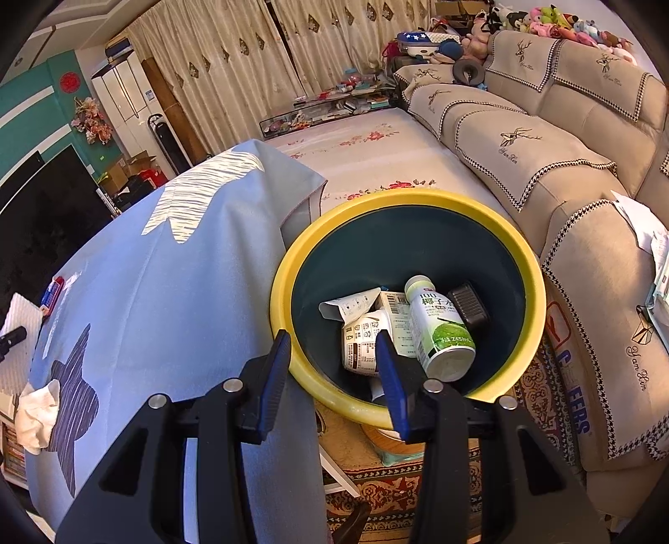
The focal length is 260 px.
**Point column 363, row 142 — depth?**
58.9 inches

**Point column 433, row 232 — depth?**
10.8 inches

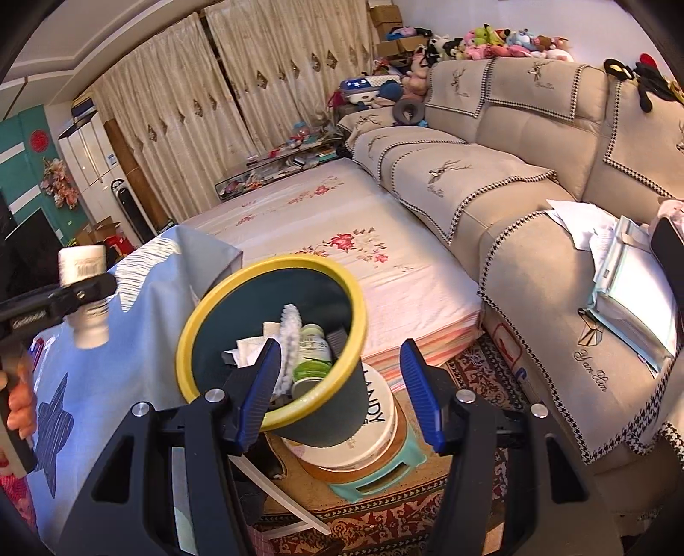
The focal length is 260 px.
**Point column 352, row 62 — depth?**
77.8 inches

**Point column 289, row 260 — depth?**
13.7 inches

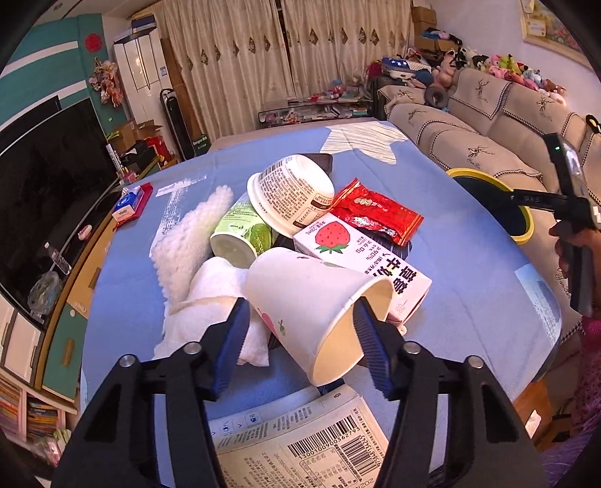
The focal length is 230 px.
**Point column 449, row 271 — depth?**
8.0 inches

**Point column 416, row 122 — depth?**
53.8 inches

